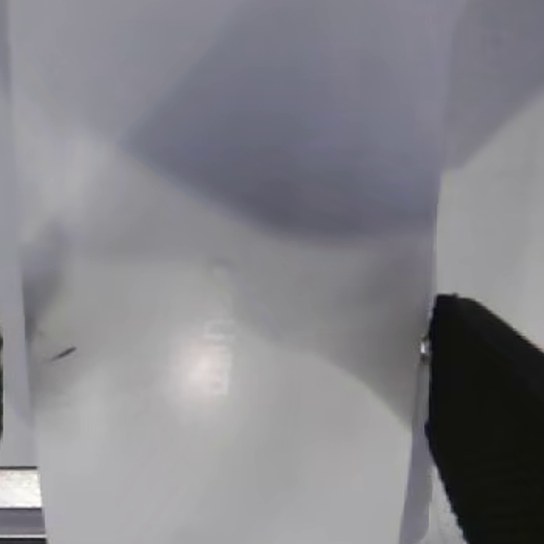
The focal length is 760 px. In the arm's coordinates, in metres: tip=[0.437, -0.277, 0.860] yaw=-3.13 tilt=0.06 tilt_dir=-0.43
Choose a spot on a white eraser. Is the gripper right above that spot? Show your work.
White eraser: at (232, 232)
Going straight down, the gripper lands at: (210, 347)
Error right in the picture ~ 0.003 m
Error up in the picture ~ 0.021 m
Picture right, in the arm's axes = (cos(yaw), sin(yaw)) = (cos(-3.13), sin(-3.13)) = (-1.000, -0.012)
Picture up, in the arm's axes = (-sin(yaw), cos(yaw)) = (0.012, -1.000)
Move = error right * picture right + error up * picture up = 0.003 * (-1.000, -0.012) + 0.021 * (0.012, -1.000) = (-0.003, -0.021) m
Goal = tip + move = (0.437, -0.277) + (-0.003, -0.021) = (0.434, -0.298) m
Distance to move = sqrt((-0.003)**2 + (-0.021)**2) = 0.021 m
Lined up (within 0.02 m)? 0.021 >= 0.02, so no
